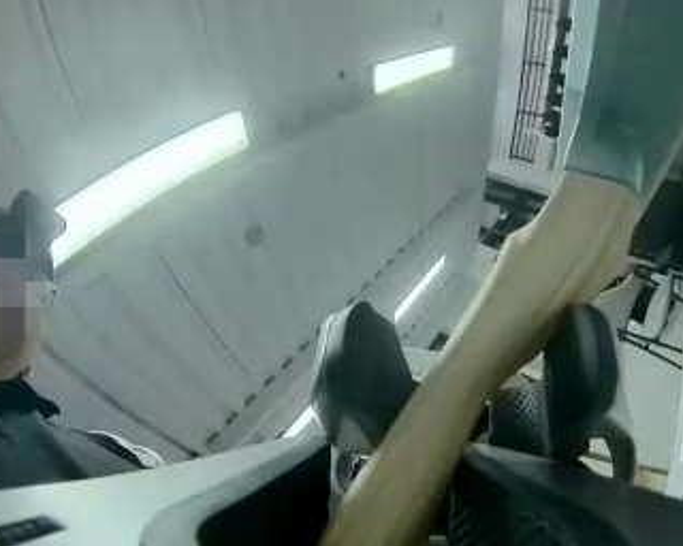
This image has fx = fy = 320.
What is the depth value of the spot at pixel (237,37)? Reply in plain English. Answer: The z-distance from the camera to the spot at pixel (237,37) is 1.64 meters.
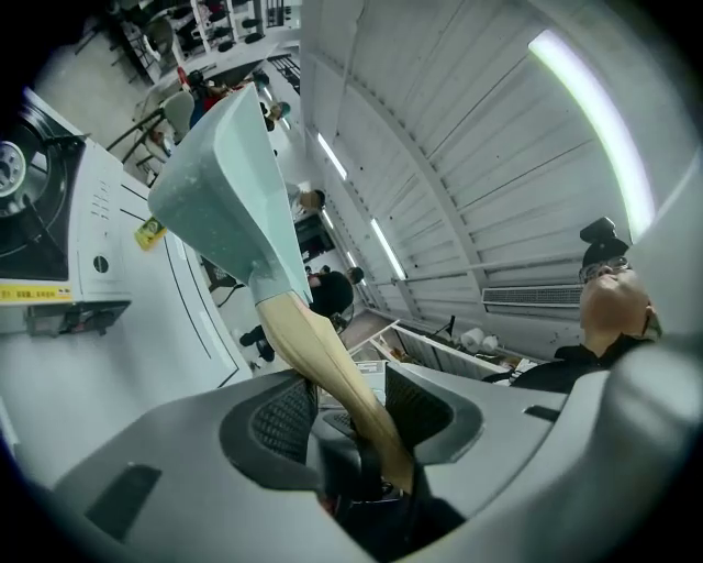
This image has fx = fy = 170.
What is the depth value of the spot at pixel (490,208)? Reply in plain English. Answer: The z-distance from the camera to the spot at pixel (490,208) is 1.34 meters.
